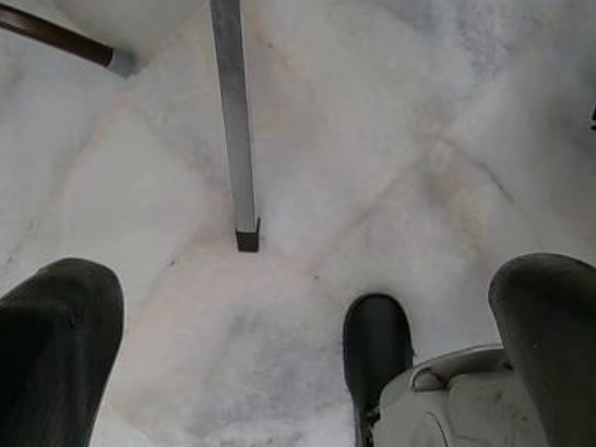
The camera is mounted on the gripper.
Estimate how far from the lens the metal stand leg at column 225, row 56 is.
about 41.1 cm
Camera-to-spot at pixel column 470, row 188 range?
about 64.4 cm
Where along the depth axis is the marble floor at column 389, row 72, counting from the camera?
about 64.7 cm
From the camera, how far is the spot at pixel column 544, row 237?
about 64.3 cm
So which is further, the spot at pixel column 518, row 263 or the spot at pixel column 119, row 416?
the spot at pixel column 119, row 416
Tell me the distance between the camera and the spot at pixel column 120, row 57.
about 64.4 cm
